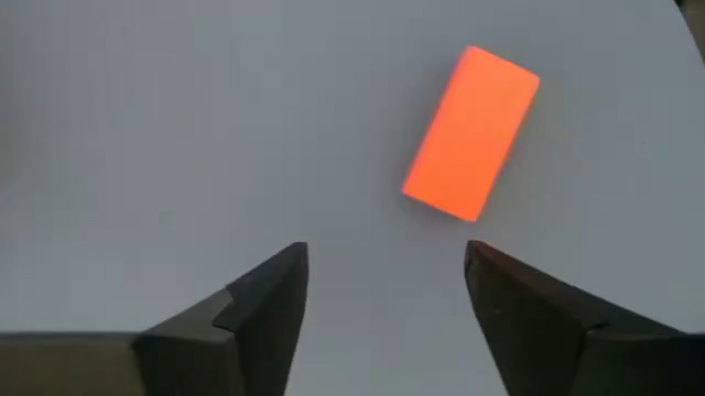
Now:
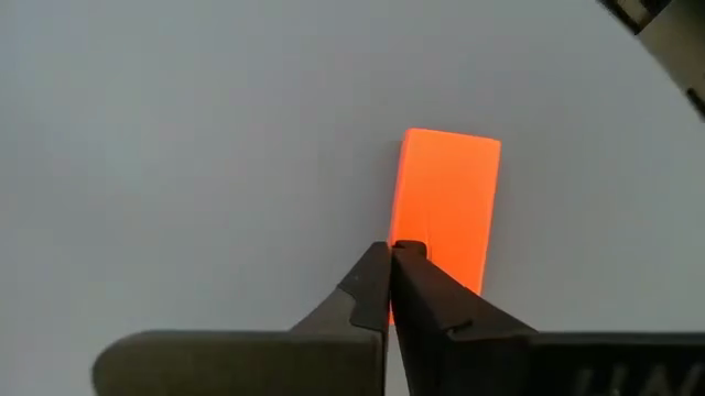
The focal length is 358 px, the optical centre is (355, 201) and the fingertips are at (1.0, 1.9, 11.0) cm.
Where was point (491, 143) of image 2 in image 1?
[531, 78]
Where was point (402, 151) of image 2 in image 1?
[453, 74]
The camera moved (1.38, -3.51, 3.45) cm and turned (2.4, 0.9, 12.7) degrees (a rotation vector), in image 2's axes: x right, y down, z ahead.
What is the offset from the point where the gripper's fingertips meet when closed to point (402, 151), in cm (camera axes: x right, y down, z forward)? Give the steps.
Match in image 1: (453, 74)
Lens distortion: small
With the camera's turn undone = (453, 74) rotated by (-2.4, -0.9, -12.7) degrees = (418, 74)
Shift in y = 74 - 151 = -77 px
Pixels from centre = 74 - 201 = -127 px
Depth = (focal length * move down - pixels from centre * move ahead) / shift = (358 * (-3.51) - (-127) * 3.45) / (-77) = (-1256.58 - (-438.15)) / (-77) = -818.43 / (-77) = 10.6 cm
Right of the camera = (x - centre x) * depth / focal length = (402 - 355) * 10.6 / 358 = 1.4 cm
Down from the camera = (y - centre y) * depth / focal length = (151 - 201) * 10.6 / 358 = -1.5 cm
Offset = (right, down, depth) - fingertips = (1.4, -1.5, 10.6) - (1.0, 1.9, 11.0) = (0.4, -3.4, -0.4) cm
Between the fingers? no
